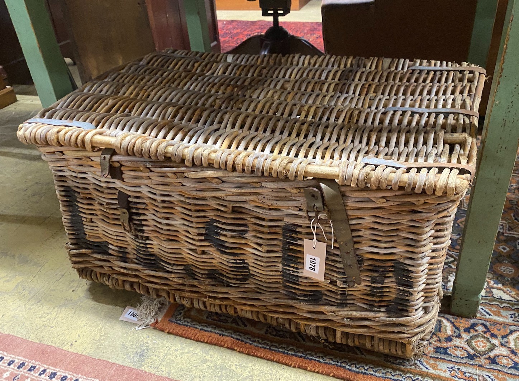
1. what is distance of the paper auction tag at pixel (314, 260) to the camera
About 1.133 metres from the camera.
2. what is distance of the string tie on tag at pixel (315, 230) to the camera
About 1.104 metres from the camera.
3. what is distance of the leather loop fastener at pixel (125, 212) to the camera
About 1.236 metres from the camera.
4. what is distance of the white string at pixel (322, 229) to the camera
About 1.097 metres from the camera.
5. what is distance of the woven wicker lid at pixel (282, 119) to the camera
About 1.193 metres from the camera.
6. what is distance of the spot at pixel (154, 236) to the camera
About 1.257 metres from the camera.
